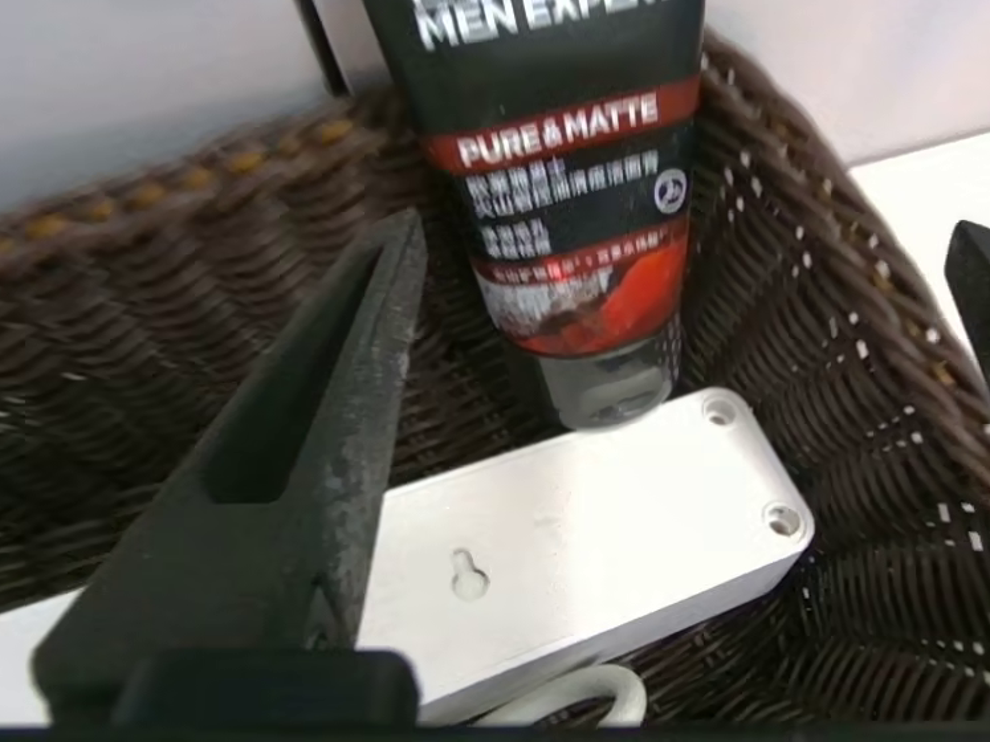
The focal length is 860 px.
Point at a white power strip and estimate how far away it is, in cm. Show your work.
Location: (581, 545)
Endpoints: (530, 447), (616, 655)
Span in pixels = √((616 − 530)² + (655 − 447)²) = 225 px
True span ≈ 5.3 cm
Distance = focal length × true span / span in pixels = 860 × 5.3 / 225 = 20.3 cm
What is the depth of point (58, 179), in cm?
20.1
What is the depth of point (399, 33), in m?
0.16
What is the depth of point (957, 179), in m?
0.33
